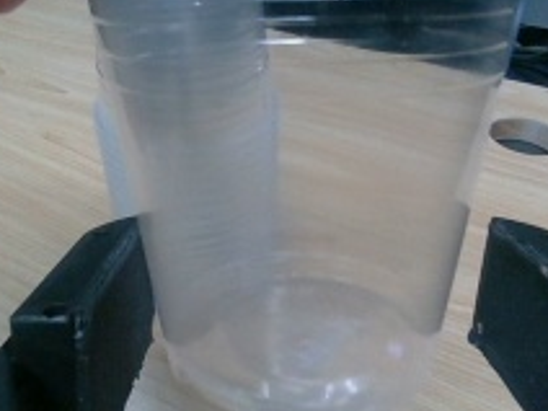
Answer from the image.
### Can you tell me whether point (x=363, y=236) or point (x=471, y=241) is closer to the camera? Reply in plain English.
Point (x=363, y=236) is nearer the lens.

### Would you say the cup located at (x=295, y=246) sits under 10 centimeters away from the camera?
Yes

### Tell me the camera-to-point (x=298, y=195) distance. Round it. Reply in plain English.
That's 7 centimeters.

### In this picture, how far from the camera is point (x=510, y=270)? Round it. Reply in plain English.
Approximately 9 centimeters.

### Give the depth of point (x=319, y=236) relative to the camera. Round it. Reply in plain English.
It's 7 centimeters away.

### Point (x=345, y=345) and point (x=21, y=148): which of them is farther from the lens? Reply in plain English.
Looks like point (x=21, y=148).

